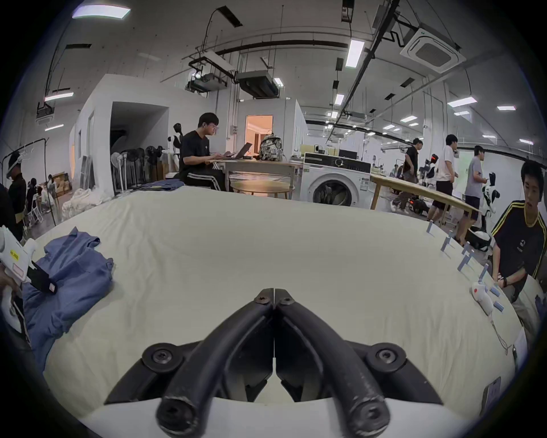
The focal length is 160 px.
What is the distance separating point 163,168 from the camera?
3.921m

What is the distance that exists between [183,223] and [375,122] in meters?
9.149

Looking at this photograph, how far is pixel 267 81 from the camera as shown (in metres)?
3.990

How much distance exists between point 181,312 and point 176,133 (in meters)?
4.111

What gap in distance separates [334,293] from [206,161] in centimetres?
166.0

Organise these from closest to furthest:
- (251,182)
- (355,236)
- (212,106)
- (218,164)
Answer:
(355,236)
(218,164)
(251,182)
(212,106)

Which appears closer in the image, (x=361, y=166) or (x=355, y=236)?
(x=355, y=236)

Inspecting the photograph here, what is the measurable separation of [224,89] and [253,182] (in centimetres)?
547.5

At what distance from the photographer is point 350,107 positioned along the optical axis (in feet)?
21.008

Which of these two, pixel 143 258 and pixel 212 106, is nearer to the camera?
pixel 143 258

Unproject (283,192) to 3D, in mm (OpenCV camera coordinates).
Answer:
(100, -273, 1634)

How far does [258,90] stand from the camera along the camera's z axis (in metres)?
4.487

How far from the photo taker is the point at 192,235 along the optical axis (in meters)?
0.451

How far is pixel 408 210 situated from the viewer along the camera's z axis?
127.76 inches

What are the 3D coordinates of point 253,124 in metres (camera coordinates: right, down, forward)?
(-0.849, -3.997, 6.076)

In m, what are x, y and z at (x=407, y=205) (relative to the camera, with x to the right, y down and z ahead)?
(3.673, -0.375, 3.441)

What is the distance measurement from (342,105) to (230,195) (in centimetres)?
836.2

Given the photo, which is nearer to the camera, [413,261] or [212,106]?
[413,261]

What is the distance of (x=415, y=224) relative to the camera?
667mm

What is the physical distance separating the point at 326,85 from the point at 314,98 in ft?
3.064

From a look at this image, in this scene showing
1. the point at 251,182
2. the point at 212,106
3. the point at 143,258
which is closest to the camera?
the point at 143,258

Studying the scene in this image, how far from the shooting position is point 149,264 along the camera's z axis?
0.306m

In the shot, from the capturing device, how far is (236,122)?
5.704 metres
